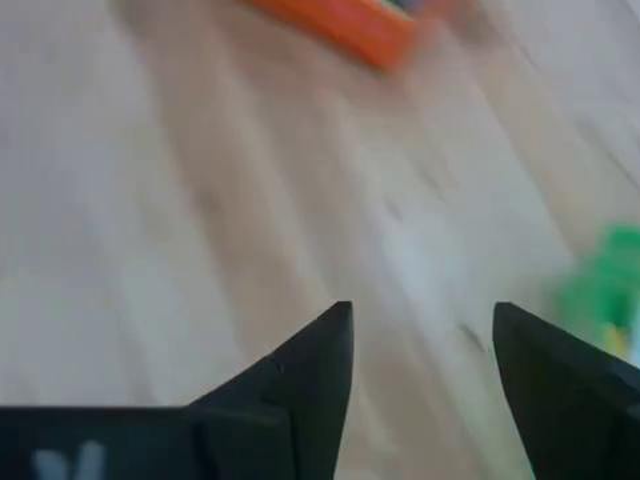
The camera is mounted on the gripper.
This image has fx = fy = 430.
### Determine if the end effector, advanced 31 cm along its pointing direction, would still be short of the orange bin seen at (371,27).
No

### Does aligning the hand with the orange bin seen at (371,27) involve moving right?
No

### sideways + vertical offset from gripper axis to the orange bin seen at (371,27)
Left: 1.7 cm and up: 8.0 cm

